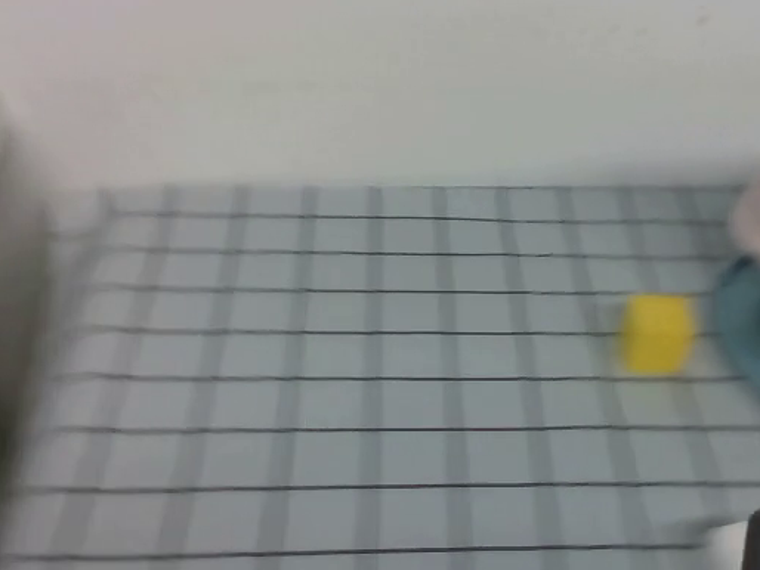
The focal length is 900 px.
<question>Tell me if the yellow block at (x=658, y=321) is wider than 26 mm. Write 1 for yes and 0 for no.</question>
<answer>1</answer>
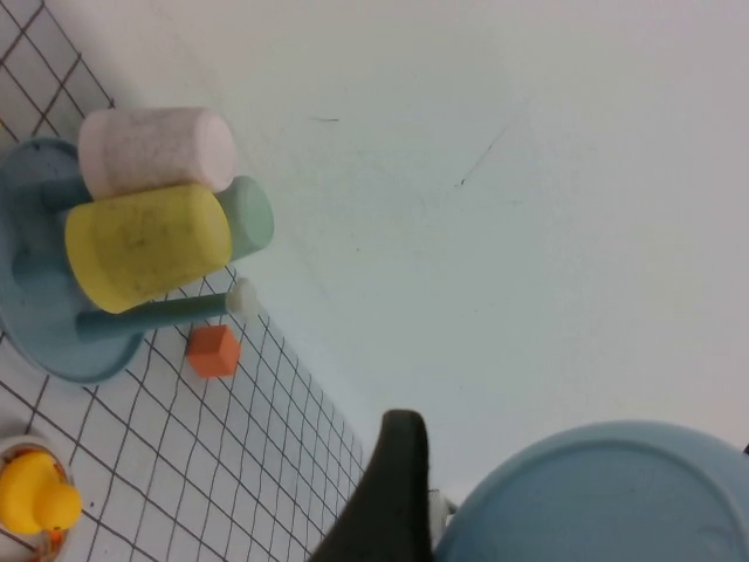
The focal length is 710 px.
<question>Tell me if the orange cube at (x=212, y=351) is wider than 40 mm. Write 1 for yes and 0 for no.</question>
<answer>1</answer>
